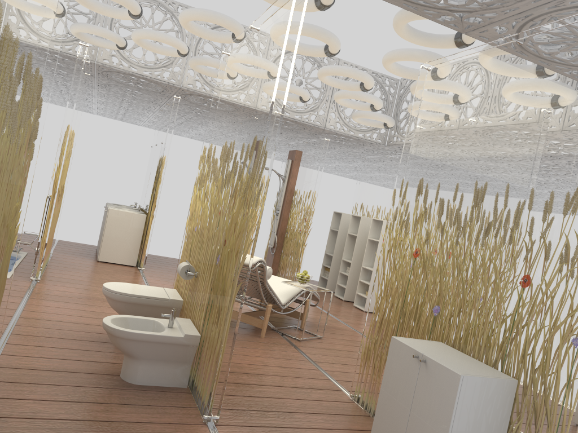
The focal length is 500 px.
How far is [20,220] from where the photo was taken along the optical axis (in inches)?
106

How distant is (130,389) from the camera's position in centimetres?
316

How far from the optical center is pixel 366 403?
142 inches

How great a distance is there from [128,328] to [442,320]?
208 cm

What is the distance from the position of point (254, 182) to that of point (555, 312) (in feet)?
5.50

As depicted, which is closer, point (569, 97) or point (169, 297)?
point (569, 97)

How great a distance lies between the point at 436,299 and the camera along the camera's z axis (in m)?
3.14

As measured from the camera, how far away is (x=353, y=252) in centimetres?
846

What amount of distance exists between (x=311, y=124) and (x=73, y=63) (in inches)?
151

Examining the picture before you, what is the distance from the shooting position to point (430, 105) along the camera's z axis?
11.7ft

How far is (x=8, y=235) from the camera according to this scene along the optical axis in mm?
2360

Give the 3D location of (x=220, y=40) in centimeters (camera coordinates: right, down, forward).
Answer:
(-76, -197, 558)

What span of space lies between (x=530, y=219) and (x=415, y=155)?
3.92ft

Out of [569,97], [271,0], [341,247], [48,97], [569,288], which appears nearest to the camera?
[569,288]

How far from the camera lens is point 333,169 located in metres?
15.0

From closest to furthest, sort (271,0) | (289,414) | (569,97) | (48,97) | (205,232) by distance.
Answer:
(569,97) < (48,97) < (289,414) < (205,232) < (271,0)

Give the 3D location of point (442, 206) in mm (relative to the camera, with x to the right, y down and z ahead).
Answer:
(996, -68, 3254)

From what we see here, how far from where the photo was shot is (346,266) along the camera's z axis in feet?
28.9

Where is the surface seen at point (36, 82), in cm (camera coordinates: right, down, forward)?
(-114, -61, 226)

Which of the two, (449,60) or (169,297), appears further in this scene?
(169,297)

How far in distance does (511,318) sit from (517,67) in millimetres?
1424

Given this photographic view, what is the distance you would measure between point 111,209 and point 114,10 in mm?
2883

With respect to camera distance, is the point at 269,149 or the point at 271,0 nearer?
the point at 269,149
